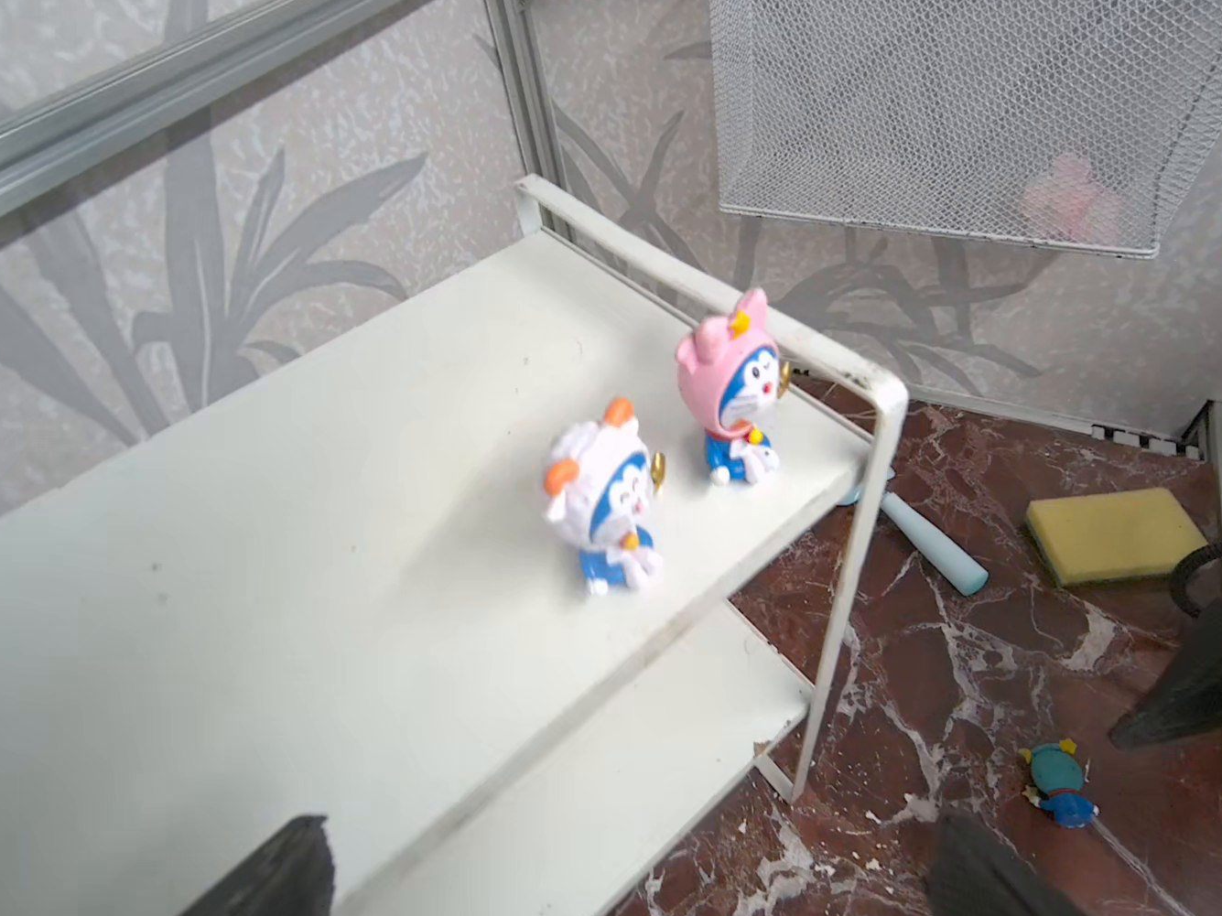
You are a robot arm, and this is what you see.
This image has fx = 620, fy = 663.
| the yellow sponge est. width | 0.074 m |
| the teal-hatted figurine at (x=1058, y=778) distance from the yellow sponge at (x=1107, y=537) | 0.208 m |
